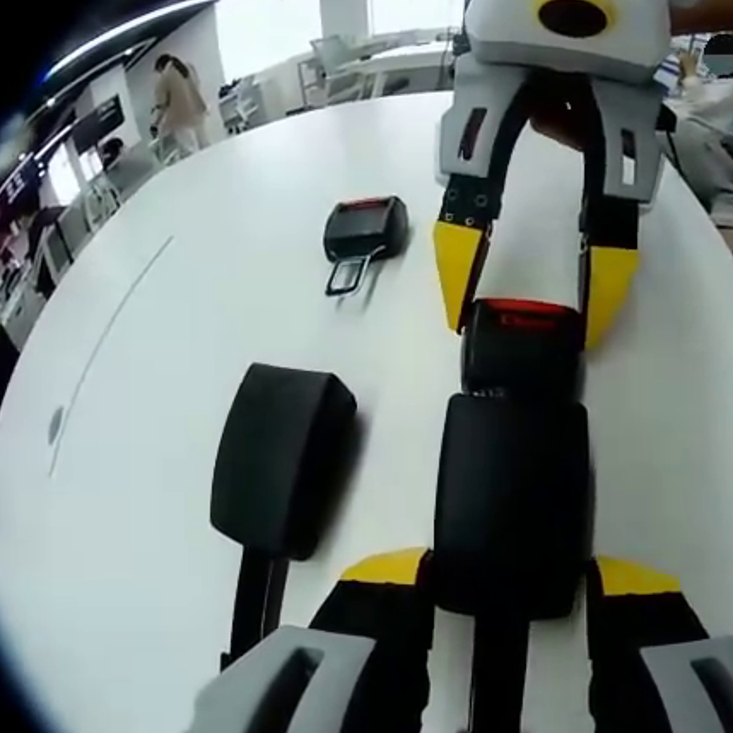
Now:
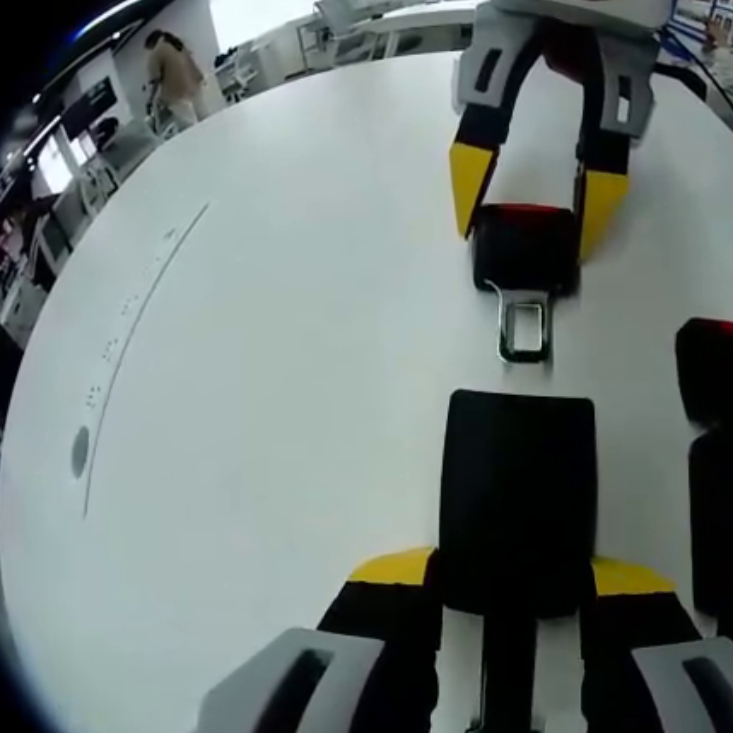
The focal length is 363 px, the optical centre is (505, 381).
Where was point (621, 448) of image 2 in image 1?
[393, 423]
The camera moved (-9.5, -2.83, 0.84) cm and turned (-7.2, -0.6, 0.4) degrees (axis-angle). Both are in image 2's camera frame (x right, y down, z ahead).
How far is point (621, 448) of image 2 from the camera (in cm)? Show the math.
Match in image 1: (393, 423)
Lens distortion: small
Corrected for the turn = (393, 423) rotated by (7.2, 0.6, -0.4) degrees = (398, 378)
Shift in x = 398 - 621 = -223 px
Pixels from centre = 398 - 505 = -107 px
Depth = (focal length * move right - pixels from centre * move ahead) / shift = (363 * (-9.5) - (-107) * 0.84) / (-223) = (-3448.5 - (-89.88)) / (-223) = -3358.62 / (-223) = 15.1 cm
